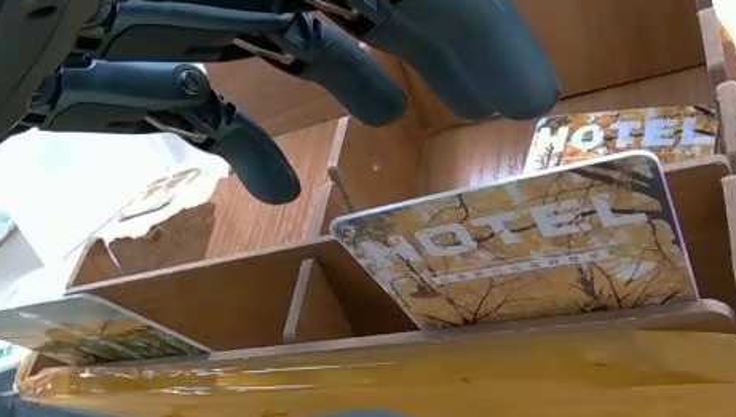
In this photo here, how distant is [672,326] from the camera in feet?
0.357

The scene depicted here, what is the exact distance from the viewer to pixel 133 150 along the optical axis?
27.11 inches

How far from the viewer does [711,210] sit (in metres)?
0.127

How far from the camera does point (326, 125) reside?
0.281 m
